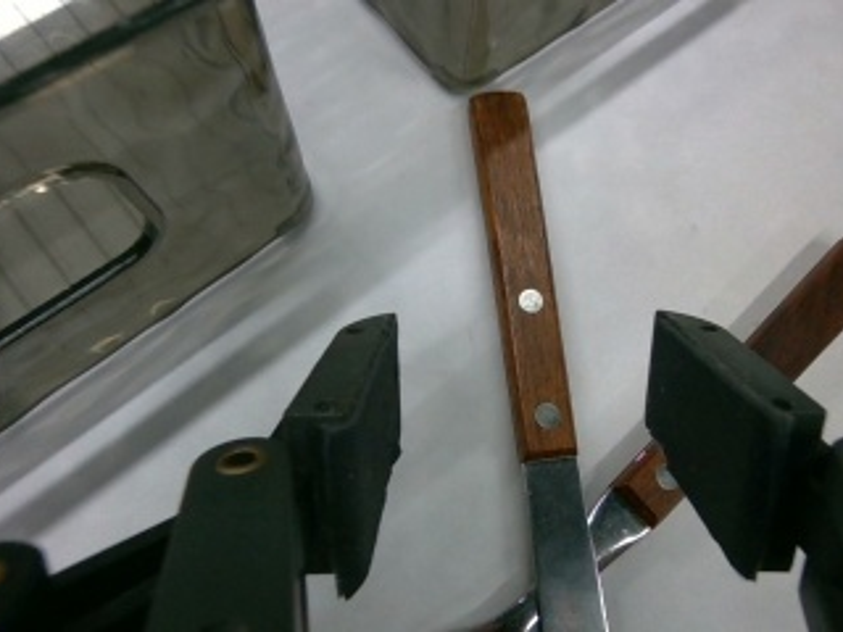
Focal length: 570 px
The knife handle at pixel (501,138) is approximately 1.4 cm in width.
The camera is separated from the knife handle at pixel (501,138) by 15.0 cm.
